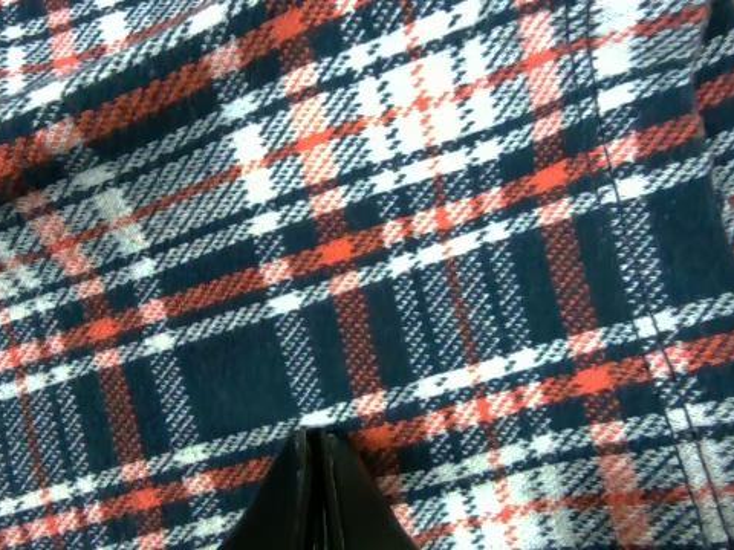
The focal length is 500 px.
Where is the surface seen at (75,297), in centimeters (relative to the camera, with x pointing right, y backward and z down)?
(-5.8, -9.4, 0.4)

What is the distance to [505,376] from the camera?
0.278 feet

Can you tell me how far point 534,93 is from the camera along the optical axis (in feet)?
0.276

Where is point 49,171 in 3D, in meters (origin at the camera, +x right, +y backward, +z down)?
(-0.060, -0.088, -0.019)

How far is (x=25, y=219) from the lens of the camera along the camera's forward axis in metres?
0.092

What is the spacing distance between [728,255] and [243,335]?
0.263 feet

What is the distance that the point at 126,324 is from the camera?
0.306 ft

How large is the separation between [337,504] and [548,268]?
50 millimetres

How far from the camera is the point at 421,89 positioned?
85 millimetres

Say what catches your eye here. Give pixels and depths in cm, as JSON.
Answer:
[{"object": "plaid cloth", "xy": [349, 229], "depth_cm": 8.7}]

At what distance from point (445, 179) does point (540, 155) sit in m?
0.016

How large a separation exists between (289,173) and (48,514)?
3.38 inches

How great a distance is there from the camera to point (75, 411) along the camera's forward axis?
0.095 m

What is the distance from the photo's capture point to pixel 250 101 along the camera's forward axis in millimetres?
87

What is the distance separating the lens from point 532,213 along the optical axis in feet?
0.277

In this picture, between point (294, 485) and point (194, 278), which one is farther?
point (194, 278)
